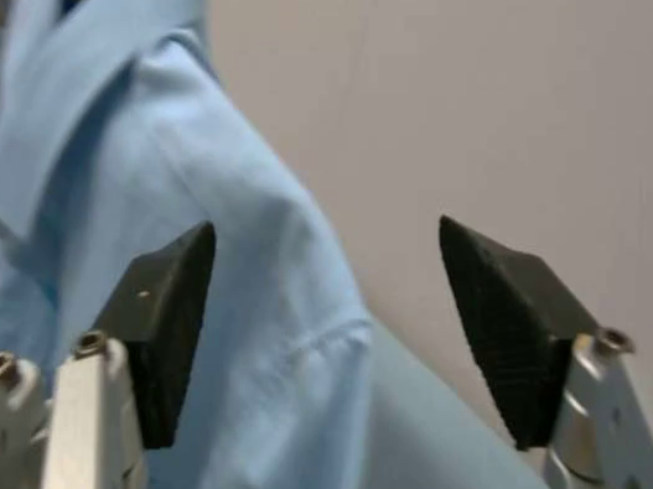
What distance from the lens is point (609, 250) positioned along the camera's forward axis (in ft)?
1.718

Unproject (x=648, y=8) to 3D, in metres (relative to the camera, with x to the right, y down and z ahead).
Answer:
(0.353, -0.195, 0.471)

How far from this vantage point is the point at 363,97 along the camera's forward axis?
65.8cm

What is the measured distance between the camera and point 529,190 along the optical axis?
559 millimetres

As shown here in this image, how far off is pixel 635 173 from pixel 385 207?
317 mm

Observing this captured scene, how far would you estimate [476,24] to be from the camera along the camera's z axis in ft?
1.828

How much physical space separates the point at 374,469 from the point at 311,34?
0.546m

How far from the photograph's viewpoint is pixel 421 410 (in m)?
0.618

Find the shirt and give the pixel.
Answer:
(213,310)

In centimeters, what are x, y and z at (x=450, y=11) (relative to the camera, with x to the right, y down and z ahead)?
(16.9, -24.1, 57.0)

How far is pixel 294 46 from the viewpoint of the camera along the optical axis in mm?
704

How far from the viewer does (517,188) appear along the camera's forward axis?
0.567m

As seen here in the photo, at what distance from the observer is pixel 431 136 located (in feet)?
2.019

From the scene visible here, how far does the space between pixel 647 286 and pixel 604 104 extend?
17.2cm

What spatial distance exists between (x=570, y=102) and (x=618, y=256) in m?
0.155
